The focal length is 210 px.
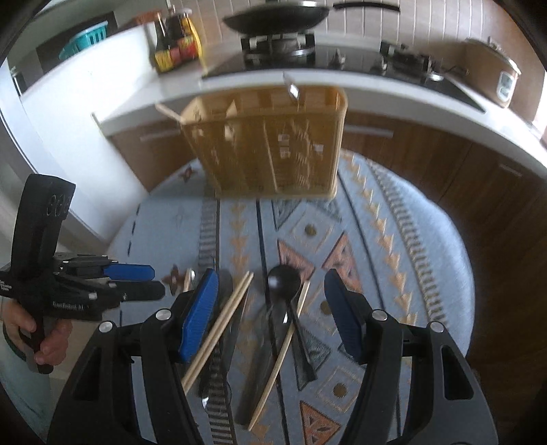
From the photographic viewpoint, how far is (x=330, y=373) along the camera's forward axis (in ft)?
0.594

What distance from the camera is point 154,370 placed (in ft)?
0.152

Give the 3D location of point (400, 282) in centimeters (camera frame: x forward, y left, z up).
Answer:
(22.1, -16.0, -7.5)

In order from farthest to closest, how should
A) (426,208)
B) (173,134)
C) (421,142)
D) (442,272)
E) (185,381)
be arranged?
(173,134) → (421,142) → (426,208) → (442,272) → (185,381)

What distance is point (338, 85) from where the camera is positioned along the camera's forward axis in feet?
0.973

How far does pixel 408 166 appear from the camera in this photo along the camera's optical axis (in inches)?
16.57

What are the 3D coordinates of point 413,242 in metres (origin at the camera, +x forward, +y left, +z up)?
(0.244, -0.195, -0.027)

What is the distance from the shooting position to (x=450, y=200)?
463 mm

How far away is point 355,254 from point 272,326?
134 millimetres

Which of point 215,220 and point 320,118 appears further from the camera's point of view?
point 215,220

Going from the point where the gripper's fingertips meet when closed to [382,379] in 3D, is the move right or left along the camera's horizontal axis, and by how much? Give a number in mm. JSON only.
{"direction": "right", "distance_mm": 32}

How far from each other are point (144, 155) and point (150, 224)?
0.350 m

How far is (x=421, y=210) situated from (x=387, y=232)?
0.079m

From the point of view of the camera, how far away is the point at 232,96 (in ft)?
0.783

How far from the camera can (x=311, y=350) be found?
199mm

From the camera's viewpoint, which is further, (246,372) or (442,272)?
(442,272)

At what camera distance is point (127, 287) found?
0.142m

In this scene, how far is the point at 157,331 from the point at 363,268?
23.6 centimetres

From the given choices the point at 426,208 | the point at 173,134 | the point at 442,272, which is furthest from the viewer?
the point at 173,134

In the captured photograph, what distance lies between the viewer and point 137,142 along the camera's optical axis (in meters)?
0.487

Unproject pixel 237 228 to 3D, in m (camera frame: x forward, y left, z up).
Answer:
(0.294, 0.050, -0.007)

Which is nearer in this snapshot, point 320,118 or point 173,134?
point 320,118

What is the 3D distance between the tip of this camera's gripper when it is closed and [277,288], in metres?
0.109

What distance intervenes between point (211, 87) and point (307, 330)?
445mm

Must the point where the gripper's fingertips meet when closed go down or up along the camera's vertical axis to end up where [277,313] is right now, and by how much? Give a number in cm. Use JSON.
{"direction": "down", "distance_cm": 6.7}

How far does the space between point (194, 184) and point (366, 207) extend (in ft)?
0.946

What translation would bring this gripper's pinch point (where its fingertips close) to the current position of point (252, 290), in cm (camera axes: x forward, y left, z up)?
(11.6, 2.6, -4.5)
